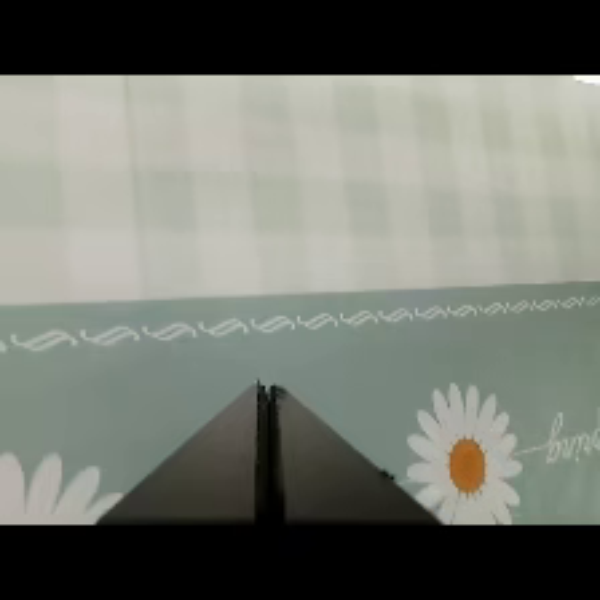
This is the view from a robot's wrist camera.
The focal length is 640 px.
How far does the spot at 97,456 lie from the point of view of this shot, in centimetres? Roughly is fine.

34 cm.

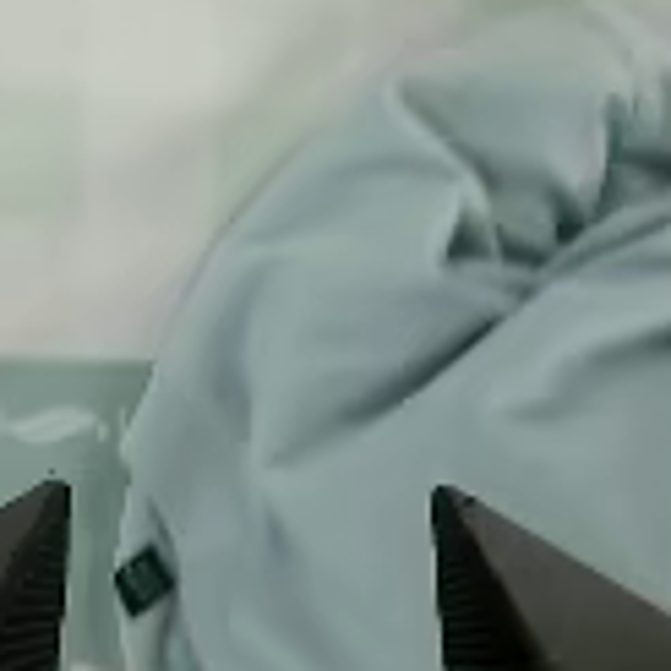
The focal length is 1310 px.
How far does the spot at 166,482 lie from the point of view of this shot, in centimetres? Roughly is fine.

37 cm.

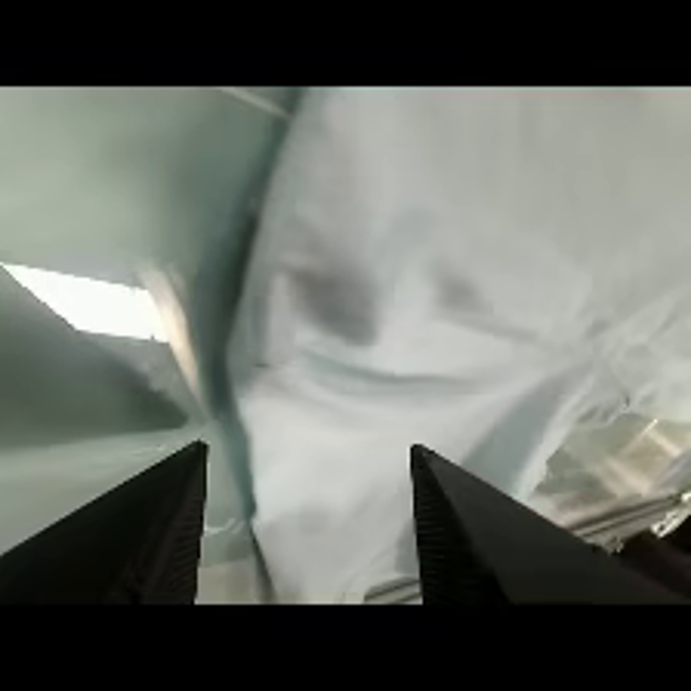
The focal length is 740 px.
How far does the spot at 109,291 lie from the point of view of this shot, in centimetres? Roughly is fine.

14 cm.

